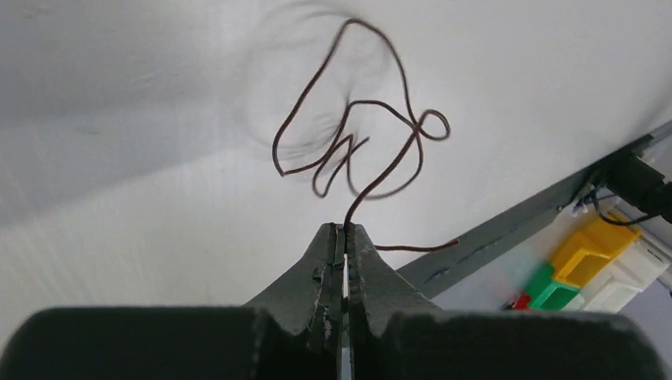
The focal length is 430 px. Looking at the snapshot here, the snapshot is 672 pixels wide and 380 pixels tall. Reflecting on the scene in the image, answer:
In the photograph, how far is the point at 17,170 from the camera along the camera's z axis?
0.139m

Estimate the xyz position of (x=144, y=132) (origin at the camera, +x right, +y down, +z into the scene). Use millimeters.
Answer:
(-69, -21, 155)

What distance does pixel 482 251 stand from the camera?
0.526m

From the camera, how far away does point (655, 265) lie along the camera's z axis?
2.950 ft

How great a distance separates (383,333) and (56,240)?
0.167 meters

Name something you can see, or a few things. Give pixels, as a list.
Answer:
- thin dark brown wire (353, 21)

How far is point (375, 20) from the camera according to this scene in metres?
0.180

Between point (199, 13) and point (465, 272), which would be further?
point (465, 272)

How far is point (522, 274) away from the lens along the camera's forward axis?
32.12 inches

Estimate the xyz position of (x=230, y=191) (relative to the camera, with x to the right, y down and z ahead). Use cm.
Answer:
(-4.9, 0.1, 20.1)

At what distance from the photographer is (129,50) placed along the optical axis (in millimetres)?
133

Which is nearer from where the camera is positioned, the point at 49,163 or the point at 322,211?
the point at 49,163

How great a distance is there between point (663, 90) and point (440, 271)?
1.255ft

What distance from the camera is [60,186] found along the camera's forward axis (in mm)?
151

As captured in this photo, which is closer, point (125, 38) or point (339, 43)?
point (125, 38)

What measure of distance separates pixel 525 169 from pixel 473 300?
0.363m

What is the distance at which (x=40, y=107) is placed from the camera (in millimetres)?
130

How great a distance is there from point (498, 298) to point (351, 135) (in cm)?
74.5
